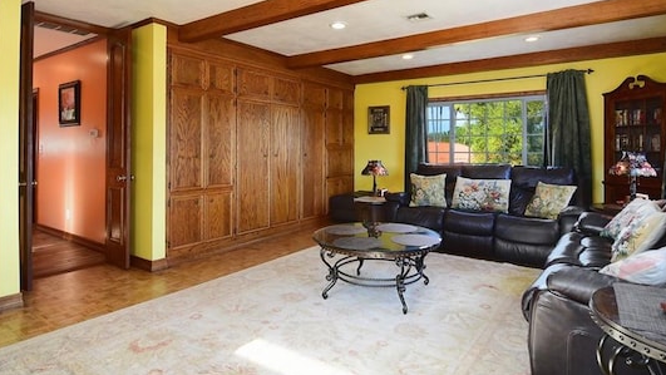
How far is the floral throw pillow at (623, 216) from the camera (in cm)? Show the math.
Endpoints: (605, 236), (645, 199)
Real span ≈ 41.1 cm
Apparent span = √((645 − 605)² + (236 − 199)²) = 54 px
Focal length ≈ 410 px
Distance from the camera = focal length × real span / apparent span = 410 × 41.1 / 54 = 312.1 cm
